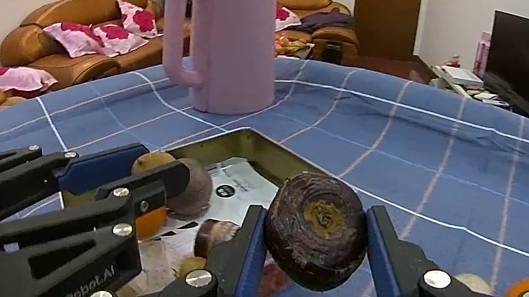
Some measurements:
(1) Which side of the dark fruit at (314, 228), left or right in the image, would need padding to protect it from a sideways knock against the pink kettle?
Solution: left
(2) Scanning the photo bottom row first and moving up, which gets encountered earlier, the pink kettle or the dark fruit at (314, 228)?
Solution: the dark fruit
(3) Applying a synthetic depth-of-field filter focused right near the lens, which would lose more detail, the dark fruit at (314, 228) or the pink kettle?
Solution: the pink kettle
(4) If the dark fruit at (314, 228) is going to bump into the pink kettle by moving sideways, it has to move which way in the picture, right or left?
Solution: left
